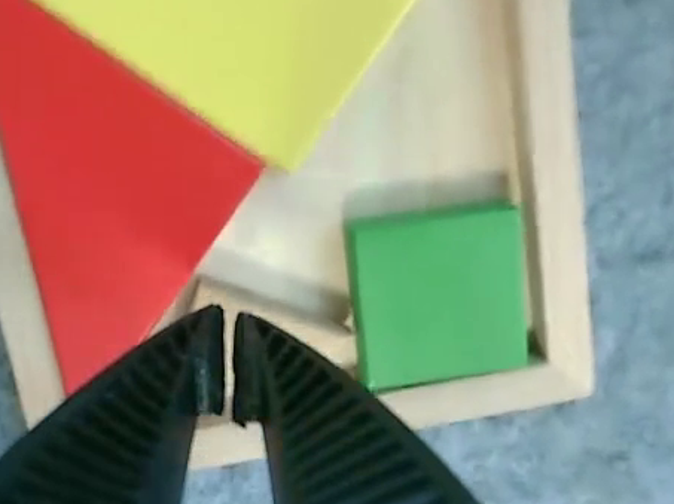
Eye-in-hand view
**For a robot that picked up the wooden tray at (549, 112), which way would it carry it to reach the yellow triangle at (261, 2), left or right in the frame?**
Left.

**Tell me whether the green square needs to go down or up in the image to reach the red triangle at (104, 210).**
Up.

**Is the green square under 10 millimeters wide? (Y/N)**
N.

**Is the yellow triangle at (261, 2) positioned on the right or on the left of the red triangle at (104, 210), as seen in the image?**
Right.

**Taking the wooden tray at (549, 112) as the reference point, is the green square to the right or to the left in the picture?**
Left.

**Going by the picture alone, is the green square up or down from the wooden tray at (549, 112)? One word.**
Down.

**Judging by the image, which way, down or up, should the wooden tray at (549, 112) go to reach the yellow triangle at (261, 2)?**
Up.

